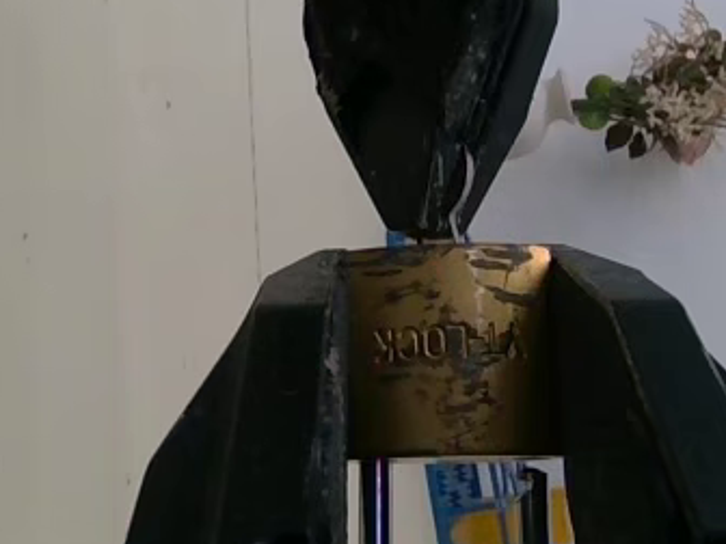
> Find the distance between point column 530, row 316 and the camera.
9 centimetres
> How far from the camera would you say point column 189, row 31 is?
35 centimetres
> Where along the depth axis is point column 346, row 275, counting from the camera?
9 centimetres
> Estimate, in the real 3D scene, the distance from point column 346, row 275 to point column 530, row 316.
2 centimetres
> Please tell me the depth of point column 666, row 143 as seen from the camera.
66 centimetres
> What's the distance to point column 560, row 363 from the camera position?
9 centimetres
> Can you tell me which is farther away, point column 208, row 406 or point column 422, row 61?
point column 422, row 61
